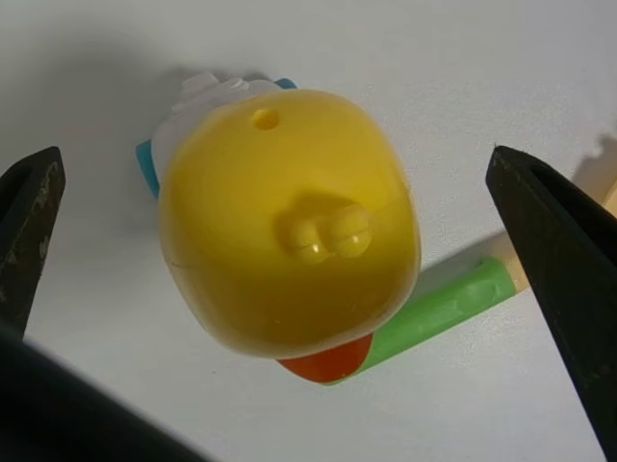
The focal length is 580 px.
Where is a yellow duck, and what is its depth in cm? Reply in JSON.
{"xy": [291, 243], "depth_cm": 8.9}
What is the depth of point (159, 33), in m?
0.21
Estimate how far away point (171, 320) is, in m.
0.21
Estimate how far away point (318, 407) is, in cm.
21.5
